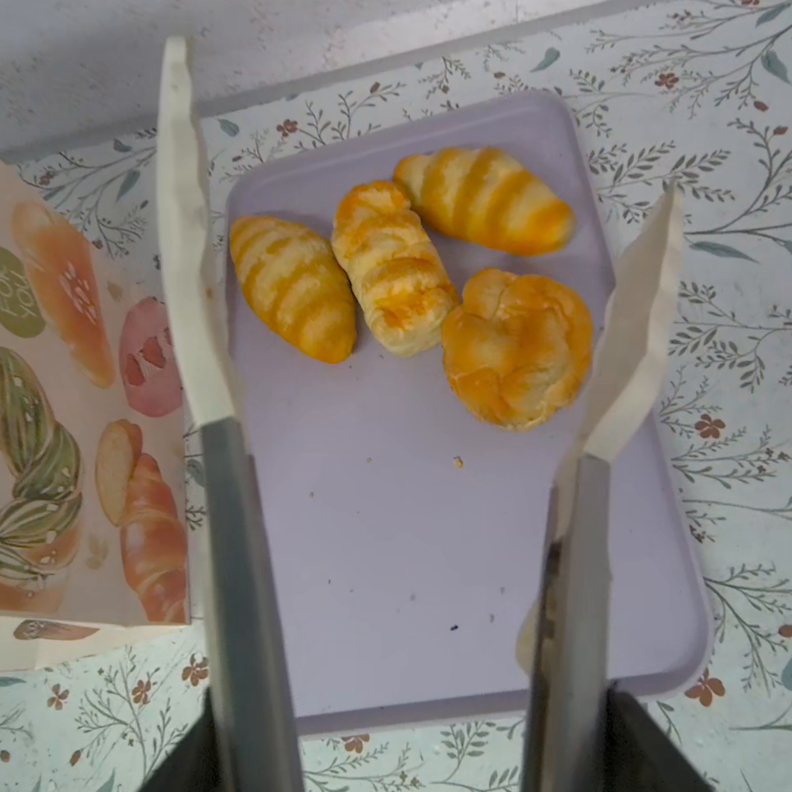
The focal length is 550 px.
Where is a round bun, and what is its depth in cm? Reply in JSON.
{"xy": [516, 347], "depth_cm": 30.0}
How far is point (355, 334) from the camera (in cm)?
36.1
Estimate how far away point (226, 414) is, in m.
0.093
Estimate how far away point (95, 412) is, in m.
0.306
